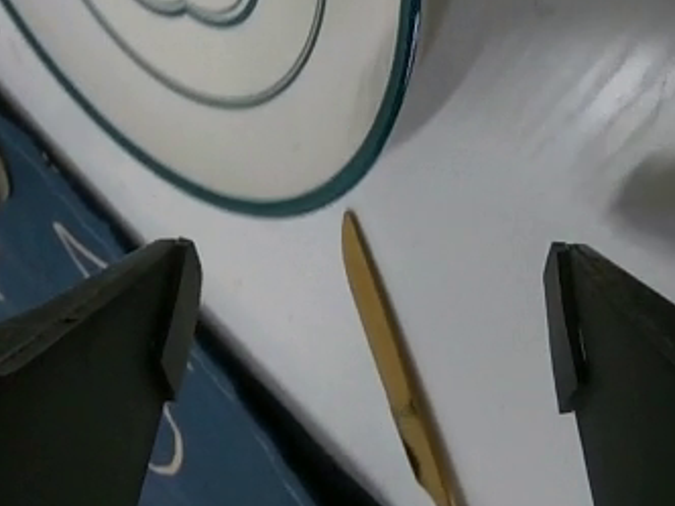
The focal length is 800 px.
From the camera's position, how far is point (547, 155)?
6.00 inches

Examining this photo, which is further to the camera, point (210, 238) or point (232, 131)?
point (210, 238)

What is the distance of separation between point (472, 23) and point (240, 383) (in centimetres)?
20.7

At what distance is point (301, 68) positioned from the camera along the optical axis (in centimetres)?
18.6

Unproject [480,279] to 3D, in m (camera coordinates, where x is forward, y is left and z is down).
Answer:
(0.188, -0.034, 0.006)

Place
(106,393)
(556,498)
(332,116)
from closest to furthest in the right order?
(106,393) → (332,116) → (556,498)

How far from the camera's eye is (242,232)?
0.851ft

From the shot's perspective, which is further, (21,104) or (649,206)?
(21,104)

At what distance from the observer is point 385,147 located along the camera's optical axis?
185 mm

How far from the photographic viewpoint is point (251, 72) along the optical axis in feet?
0.66

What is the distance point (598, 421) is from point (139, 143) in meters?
0.19

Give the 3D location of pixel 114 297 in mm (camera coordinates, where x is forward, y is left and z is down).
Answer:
(119, 32, 6)

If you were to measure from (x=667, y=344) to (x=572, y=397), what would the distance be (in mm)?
48

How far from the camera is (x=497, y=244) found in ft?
0.58

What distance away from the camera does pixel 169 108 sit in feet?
0.79

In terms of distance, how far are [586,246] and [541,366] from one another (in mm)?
52

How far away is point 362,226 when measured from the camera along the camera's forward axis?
0.21m

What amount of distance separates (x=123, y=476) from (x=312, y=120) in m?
0.10

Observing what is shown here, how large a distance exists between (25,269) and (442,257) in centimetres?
32.7

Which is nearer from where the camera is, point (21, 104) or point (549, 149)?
point (549, 149)

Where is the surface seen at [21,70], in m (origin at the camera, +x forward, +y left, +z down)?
(0.312, 0.122, -0.071)

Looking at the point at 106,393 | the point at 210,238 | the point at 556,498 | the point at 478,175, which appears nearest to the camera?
the point at 106,393

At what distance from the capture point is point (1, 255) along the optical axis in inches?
18.83
